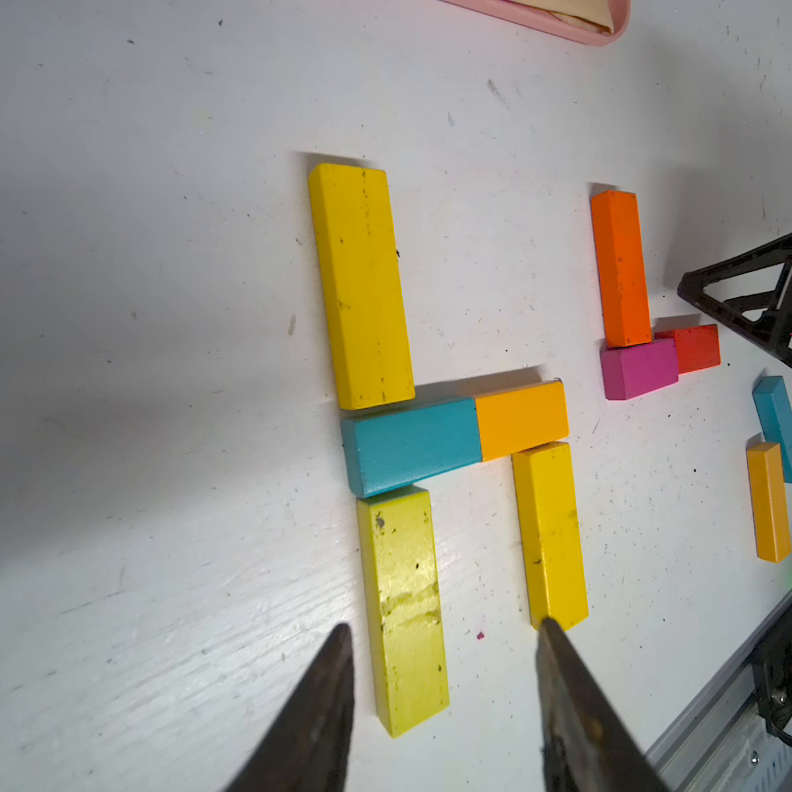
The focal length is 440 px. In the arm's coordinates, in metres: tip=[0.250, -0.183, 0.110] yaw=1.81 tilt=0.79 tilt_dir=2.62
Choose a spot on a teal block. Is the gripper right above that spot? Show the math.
Teal block: pixel (402, 447)
Going straight down, the gripper lands at: (302, 541)
Error right in the image ≈ 0.035 m
Error up in the image ≈ 0.035 m
Image right, in the arm's axes = (cos(yaw), sin(yaw)) = (cos(1.81), sin(1.81)) = (-0.237, 0.972)
Image up, in the arm's axes = (-sin(yaw), cos(yaw)) = (-0.972, -0.237)
Move = error right · image right + error up · image up = 0.035 · (-0.237, 0.972) + 0.035 · (-0.972, -0.237) = (-0.042, 0.026) m
Goal = tip + move = (0.250, -0.183) + (-0.042, 0.026) = (0.208, -0.157) m
Distance to move = √((-0.042)² + 0.026²) = 0.049 m
Lined up (within 0.02 m)? 0.049 ≥ 0.02, so no
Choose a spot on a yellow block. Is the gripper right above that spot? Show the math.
Yellow block: pixel (349, 191)
Going straight down, the gripper lands at: (302, 541)
Error right in the image ≈ 0.011 m
Error up in the image ≈ 0.129 m
Image right, in the arm's axes = (cos(yaw), sin(yaw)) = (cos(1.81), sin(1.81)) = (-0.237, 0.972)
Image up, in the arm's axes = (-sin(yaw), cos(yaw)) = (-0.972, -0.237)
Move = error right · image right + error up · image up = 0.011 · (-0.237, 0.972) + 0.129 · (-0.972, -0.237) = (-0.128, -0.020) m
Goal = tip + move = (0.250, -0.183) + (-0.128, -0.020) = (0.122, -0.203) m
Distance to move = √((-0.128)² + (-0.020)²) = 0.130 m
Lined up (within 0.02 m)? 0.130 ≥ 0.02, so no
